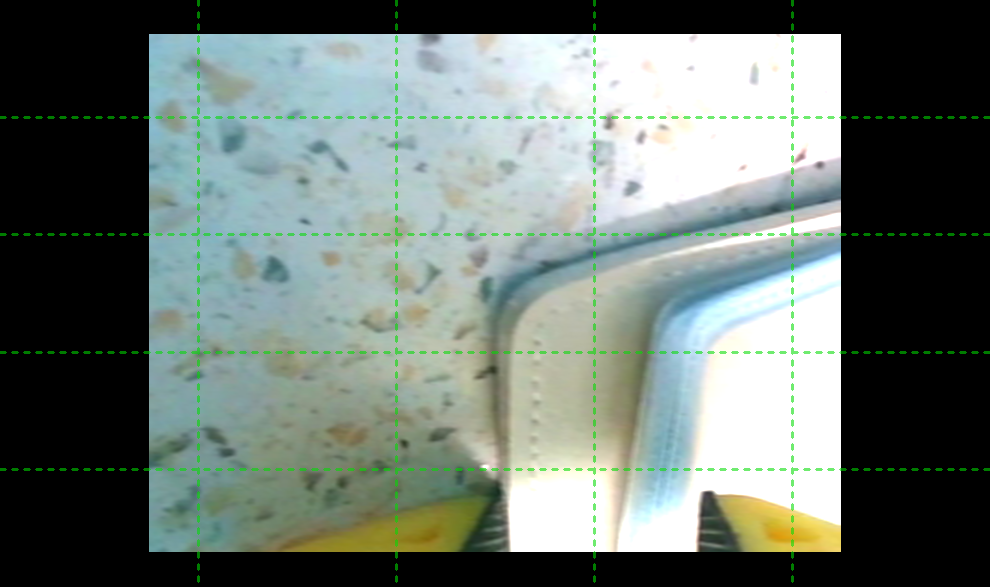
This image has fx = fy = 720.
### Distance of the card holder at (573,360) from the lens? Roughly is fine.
about 8cm

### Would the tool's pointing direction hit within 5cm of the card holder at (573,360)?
yes

